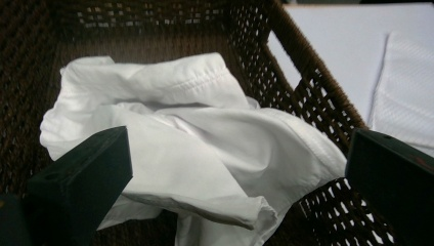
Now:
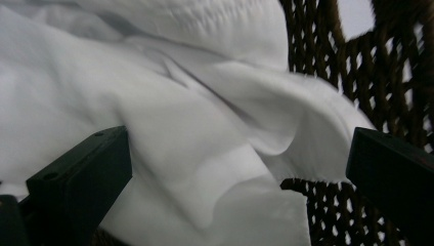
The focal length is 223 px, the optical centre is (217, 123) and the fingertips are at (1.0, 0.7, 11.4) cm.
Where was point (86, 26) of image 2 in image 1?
[136, 108]
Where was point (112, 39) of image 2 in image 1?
[147, 113]
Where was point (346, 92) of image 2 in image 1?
[305, 119]
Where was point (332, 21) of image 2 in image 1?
[283, 84]
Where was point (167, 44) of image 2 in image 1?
[179, 108]
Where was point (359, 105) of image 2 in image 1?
[315, 124]
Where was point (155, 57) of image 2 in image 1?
[169, 118]
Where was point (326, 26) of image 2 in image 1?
[282, 88]
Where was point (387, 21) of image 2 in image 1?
[303, 71]
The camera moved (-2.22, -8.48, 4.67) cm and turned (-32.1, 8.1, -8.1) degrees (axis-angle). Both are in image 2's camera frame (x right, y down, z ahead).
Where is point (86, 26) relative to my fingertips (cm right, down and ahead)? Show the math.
In image 1: (136, 108)
Lens distortion: small
With the camera's turn undone = (136, 108) rotated by (32.1, -8.1, 8.1) degrees = (85, -66)
Parallax in y = -66 - 26 = -92 px
Pixels from centre = -66 - 123 = -189 px
Depth = (focal length * move down - pixels from centre * move ahead) / parallax = (223 * (-8.48) - (-189) * 4.67) / (-92) = (-1891.04 - (-882.63)) / (-92) = -1008.41 / (-92) = 11.0 cm
Right of the camera = (x - centre x) * depth / focal length = (86 - 217) * 11.0 / 223 = -6.5 cm
Down from the camera = (y - centre y) * depth / focal length = (26 - 123) * 11.0 / 223 = -4.8 cm
From the fingertips = (right, down, depth) - fingertips = (-6.5, -4.8, 11.0) - (1.0, 0.7, 11.4) = (-7.5, -5.5, -0.4) cm
Between the fingers? no
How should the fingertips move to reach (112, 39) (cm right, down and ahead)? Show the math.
In image 1: (147, 113)
Lens distortion: small
With the camera's turn undone = (147, 113) rotated by (32.1, -8.1, 8.1) degrees = (101, -54)
Parallax in y = -54 - 39 = -93 px
Pixels from centre = -54 - 123 = -177 px
Depth = (focal length * move down - pixels from centre * move ahead) / parallax = (223 * (-8.48) - (-177) * 4.67) / (-93) = (-1891.04 - (-826.59)) / (-93) = -1064.45 / (-93) = 11.4 cm
Right of the camera = (x - centre x) * depth / focal length = (112 - 217) * 11.4 / 223 = -5.4 cm
Down from the camera = (y - centre y) * depth / focal length = (39 - 123) * 11.4 / 223 = -4.3 cm
From the fingertips = (right, down, depth) - fingertips = (-5.4, -4.3, 11.4) - (1.0, 0.7, 11.4) = (-6.4, -5.0, 0.0) cm
Between the fingers? no
